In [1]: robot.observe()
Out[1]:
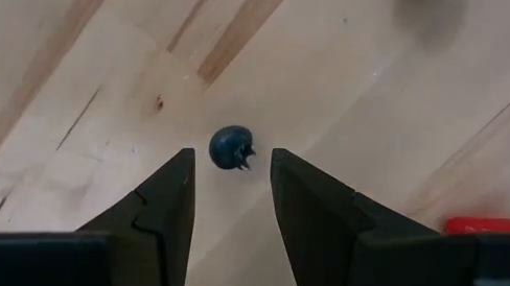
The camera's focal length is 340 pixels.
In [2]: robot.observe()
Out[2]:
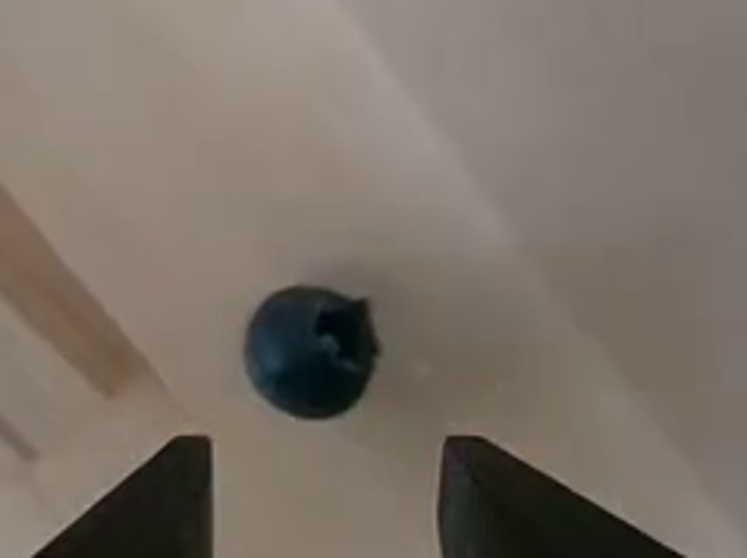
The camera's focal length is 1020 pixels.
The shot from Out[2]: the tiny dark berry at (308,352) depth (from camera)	11.5 centimeters.
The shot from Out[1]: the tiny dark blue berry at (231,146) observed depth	11.2 centimeters.
